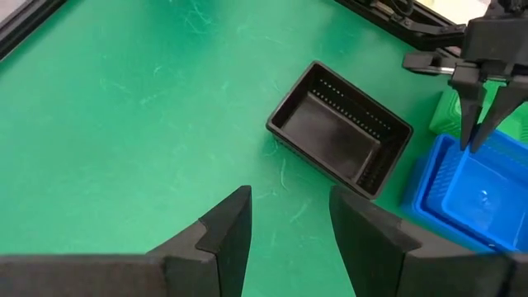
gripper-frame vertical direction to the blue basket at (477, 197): down
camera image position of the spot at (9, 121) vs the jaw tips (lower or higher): higher
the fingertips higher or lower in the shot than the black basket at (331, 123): lower
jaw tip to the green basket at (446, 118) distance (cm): 35.5
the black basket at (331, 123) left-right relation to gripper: right
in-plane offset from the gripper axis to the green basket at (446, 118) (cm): right by 23.7, down by 2.7
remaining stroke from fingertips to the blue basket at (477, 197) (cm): 23.8
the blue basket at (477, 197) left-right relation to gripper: right
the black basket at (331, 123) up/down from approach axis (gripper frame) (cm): down by 3.8
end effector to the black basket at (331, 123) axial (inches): 10.9
